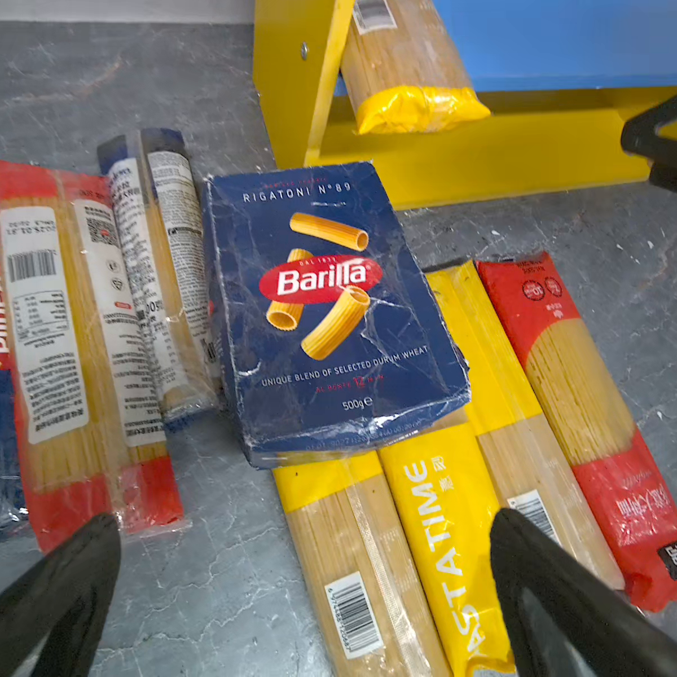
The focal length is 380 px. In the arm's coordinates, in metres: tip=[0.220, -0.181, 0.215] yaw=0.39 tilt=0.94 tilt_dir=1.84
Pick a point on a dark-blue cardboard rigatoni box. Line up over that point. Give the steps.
Dark-blue cardboard rigatoni box: pixel (328, 305)
Where the gripper would land: (254, 530)
Gap right in the image ~ 0.039 m
Gap up in the image ~ 0.128 m
Image right, in the arm's axes = (cos(yaw), sin(yaw)) = (cos(0.39), sin(0.39)) = (0.925, 0.380)
Image up, in the arm's axes = (-sin(yaw), cos(yaw)) = (-0.380, 0.925)
Move = gap right * image right + gap up * image up = 0.039 * (0.925, 0.380) + 0.128 * (-0.380, 0.925) = (-0.013, 0.133) m
Goal = tip + move = (0.220, -0.181) + (-0.013, 0.133) = (0.207, -0.048) m
Length of the move = sqrt((-0.013)**2 + 0.133**2) = 0.134 m
Lined up before the move (within 0.02 m)? 0.134 >= 0.02, so no
